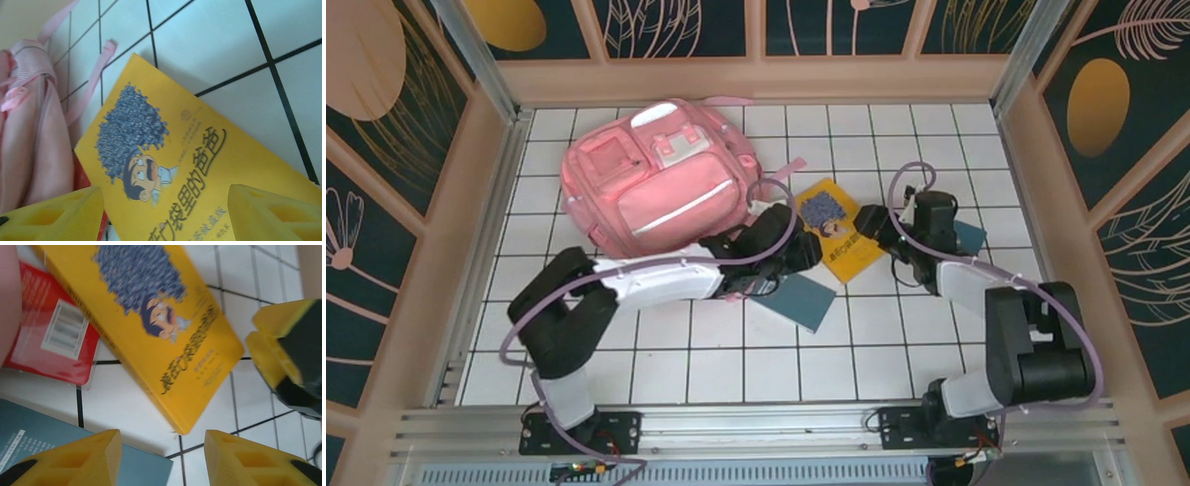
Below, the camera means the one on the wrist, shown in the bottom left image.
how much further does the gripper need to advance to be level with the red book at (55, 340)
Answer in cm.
7.0 cm

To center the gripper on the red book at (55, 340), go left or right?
Left

